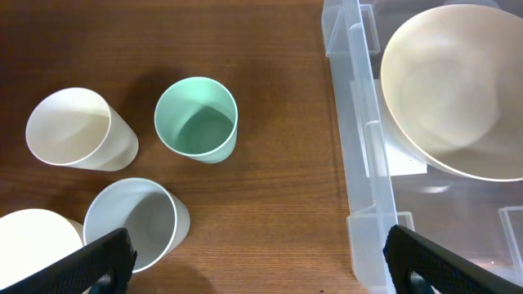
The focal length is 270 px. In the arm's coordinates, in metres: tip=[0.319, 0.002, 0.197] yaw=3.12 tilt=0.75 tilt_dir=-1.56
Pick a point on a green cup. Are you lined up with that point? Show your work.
Green cup: at (197, 109)
Spot straight below the gripper: (265, 232)
Gap right in the picture ≈ -0.080 m
Gap up in the picture ≈ 0.134 m
Picture right, in the arm's axes = (cos(yaw), sin(yaw)) = (cos(3.12), sin(3.12)) = (-1.000, 0.022)
Picture up, in the arm's axes = (-sin(yaw), cos(yaw)) = (-0.022, -1.000)
Move = gap right · picture right + gap up · picture up = -0.080 · (-1.000, 0.022) + 0.134 · (-0.022, -1.000) = (0.077, -0.136) m
Target = tip + move = (0.319, 0.002) + (0.077, -0.136) = (0.396, -0.134) m
Distance to move = √(0.077² + (-0.136)²) = 0.156 m
Lined up (within 0.02 m)? 0.156 ≥ 0.02, so no
